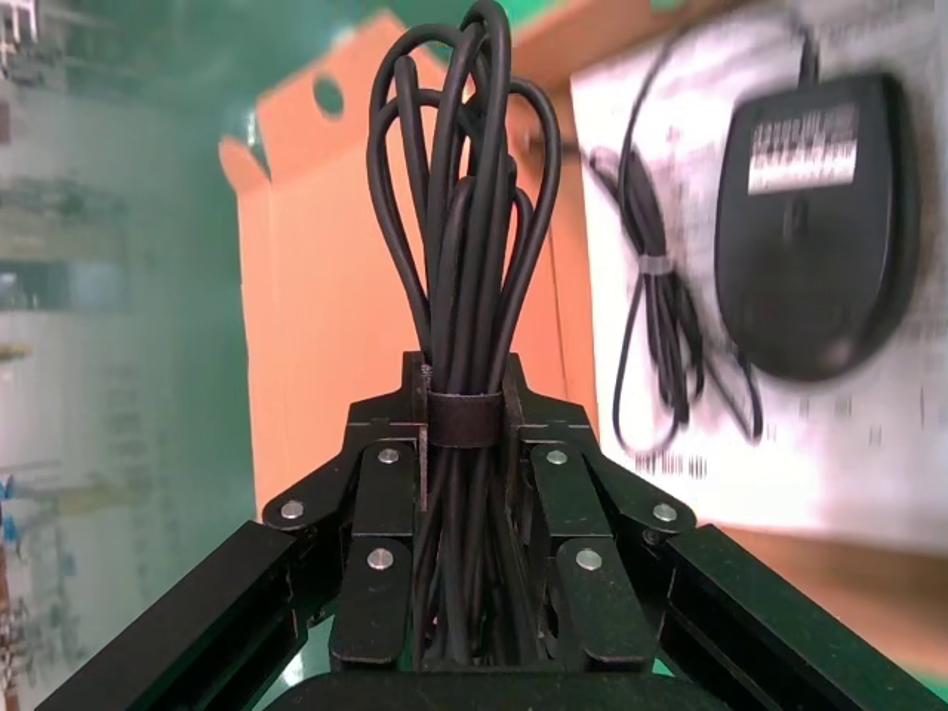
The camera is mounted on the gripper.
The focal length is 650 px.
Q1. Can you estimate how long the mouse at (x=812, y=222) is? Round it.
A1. 10 cm

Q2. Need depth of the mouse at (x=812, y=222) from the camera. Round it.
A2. 22 cm

